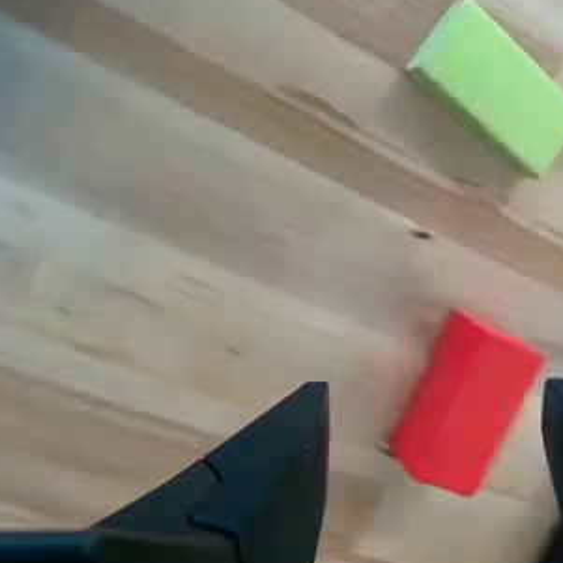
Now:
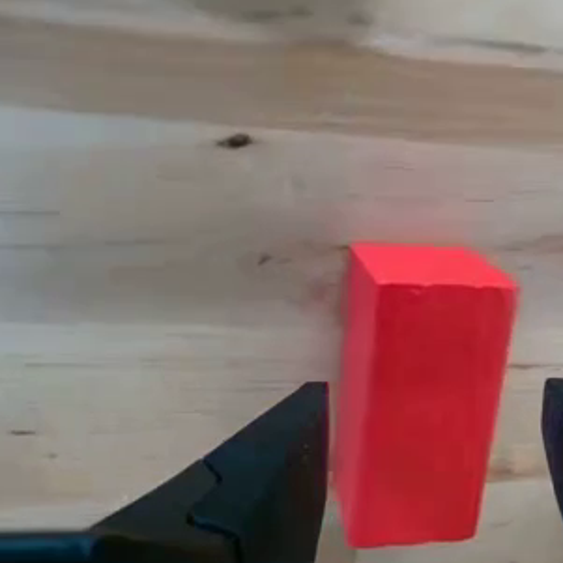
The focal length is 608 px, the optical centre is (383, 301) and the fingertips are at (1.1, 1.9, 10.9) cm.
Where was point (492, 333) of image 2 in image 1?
[523, 378]
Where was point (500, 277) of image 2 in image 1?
[533, 349]
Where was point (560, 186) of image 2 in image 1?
out of view
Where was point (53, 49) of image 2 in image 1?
[362, 160]
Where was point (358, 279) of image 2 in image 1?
[453, 328]
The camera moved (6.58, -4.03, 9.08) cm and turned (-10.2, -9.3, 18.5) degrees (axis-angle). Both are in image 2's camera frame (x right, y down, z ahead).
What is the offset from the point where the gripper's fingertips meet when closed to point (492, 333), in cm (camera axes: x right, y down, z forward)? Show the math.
Match in image 1: (523, 378)
Lens distortion: small
Without the rotation = (523, 378) rotated by (10.2, 9.3, -18.5) degrees = (631, 205)
Parallax in x = 631 - 492 = 139 px
Pixels from centre = 631 - 383 = 248 px
Depth = (focal length * move right - pixels from centre * move ahead) / parallax = (608 * 6.58 - 248 * 9.08) / 139 = (4000.64 - 2251.84) / 139 = 1748.8 / 139 = 12.6 cm
Right of the camera = (x - centre x) * depth / focal length = (492 - 383) * 12.6 / 608 = 2.3 cm
Down from the camera = (y - centre y) * depth / focal length = (333 - 301) * 12.6 / 608 = 0.7 cm
From the fingertips = (right, down, depth) - fingertips = (2.3, 0.7, 12.6) - (1.1, 1.9, 10.9) = (1.2, -1.2, 1.7) cm
Would closing now pinch that exact spot? no
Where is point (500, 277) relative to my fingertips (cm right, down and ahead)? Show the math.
Match in image 1: (533, 349)
Lens distortion: small
Without the rotation = (533, 349) rotated by (10.2, 9.3, -18.5) degrees = (634, 172)
Parallax in x = 634 - 500 = 134 px
Pixels from centre = 634 - 383 = 251 px
Depth = (focal length * move right - pixels from centre * move ahead) / parallax = (608 * 6.58 - 251 * 9.08) / 134 = (4000.64 - 2279.08) / 134 = 1721.56 / 134 = 12.8 cm
Right of the camera = (x - centre x) * depth / focal length = (500 - 383) * 12.8 / 608 = 2.5 cm
Down from the camera = (y - centre y) * depth / focal length = (277 - 301) * 12.8 / 608 = -0.5 cm
From the fingertips = (right, down, depth) - fingertips = (2.5, -0.5, 12.8) - (1.1, 1.9, 10.9) = (1.4, -2.4, 1.9) cm
Would closing now pinch that exact spot? no
